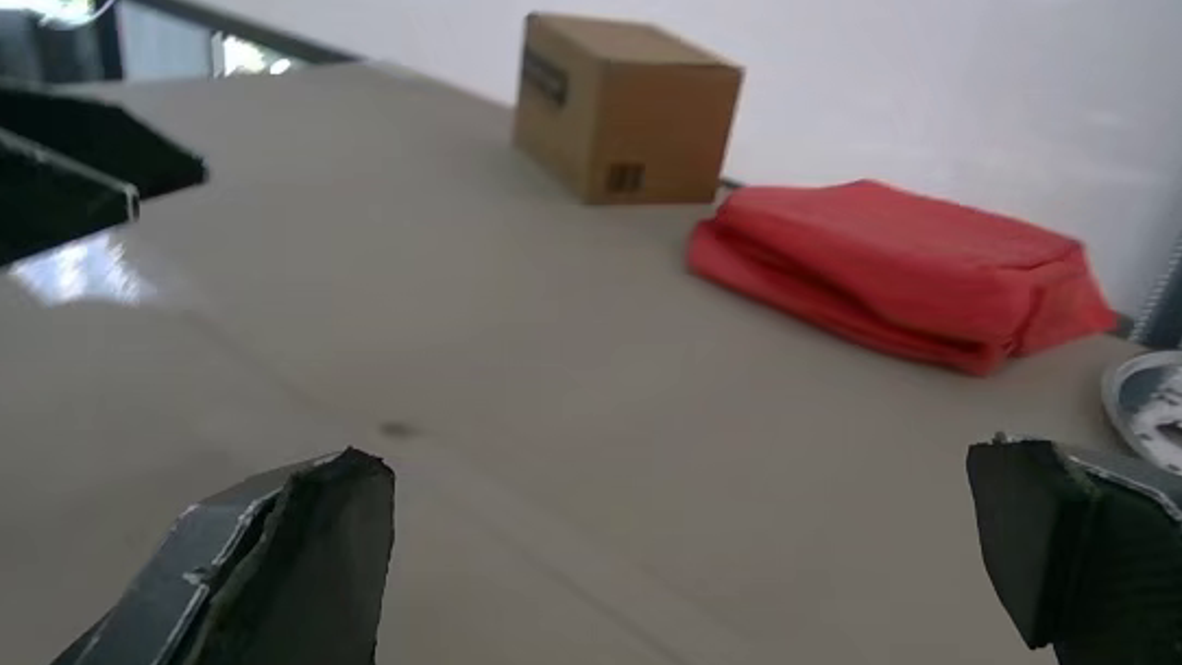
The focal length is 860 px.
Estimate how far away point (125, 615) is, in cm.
6.4
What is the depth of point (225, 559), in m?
0.069
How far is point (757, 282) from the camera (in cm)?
47.5
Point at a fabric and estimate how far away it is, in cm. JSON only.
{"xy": [927, 280], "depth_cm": 44.4}
